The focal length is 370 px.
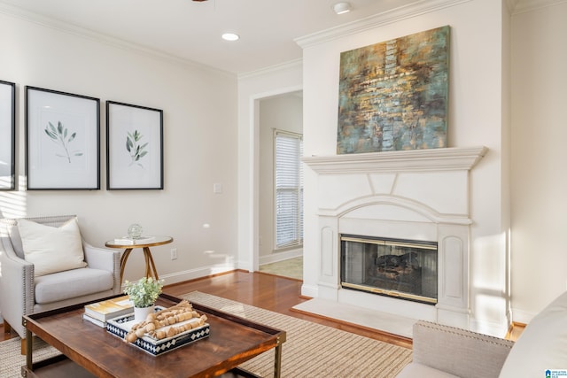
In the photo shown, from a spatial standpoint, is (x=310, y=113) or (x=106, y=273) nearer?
(x=106, y=273)

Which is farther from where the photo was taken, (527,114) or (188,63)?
(188,63)

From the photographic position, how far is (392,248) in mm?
3322

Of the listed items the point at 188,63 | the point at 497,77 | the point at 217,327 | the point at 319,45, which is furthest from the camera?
the point at 188,63

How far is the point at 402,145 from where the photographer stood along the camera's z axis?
10.2 feet

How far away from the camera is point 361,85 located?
3.40m

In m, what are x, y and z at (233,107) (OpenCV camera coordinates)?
(-0.68, -1.11, 5.06)

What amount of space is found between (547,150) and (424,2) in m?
1.56

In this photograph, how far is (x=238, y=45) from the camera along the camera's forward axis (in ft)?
13.2

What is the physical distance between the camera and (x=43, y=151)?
3305 mm

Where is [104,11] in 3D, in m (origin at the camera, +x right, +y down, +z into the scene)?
(-1.56, -1.55, 3.24)

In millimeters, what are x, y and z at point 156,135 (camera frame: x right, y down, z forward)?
(-1432, -609, 4176)

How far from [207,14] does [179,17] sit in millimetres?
271

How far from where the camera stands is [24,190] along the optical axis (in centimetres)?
320

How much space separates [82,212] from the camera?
11.7 feet

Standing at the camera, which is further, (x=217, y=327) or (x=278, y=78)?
(x=278, y=78)

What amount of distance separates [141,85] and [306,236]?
2.44 meters

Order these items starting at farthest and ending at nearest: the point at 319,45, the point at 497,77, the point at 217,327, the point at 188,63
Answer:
the point at 188,63 > the point at 319,45 > the point at 497,77 > the point at 217,327

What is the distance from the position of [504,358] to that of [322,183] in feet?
8.10

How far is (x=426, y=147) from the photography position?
117 inches

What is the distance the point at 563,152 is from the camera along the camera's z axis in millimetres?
2914

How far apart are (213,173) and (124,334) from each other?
3.16 metres

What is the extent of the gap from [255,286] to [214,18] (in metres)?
2.85
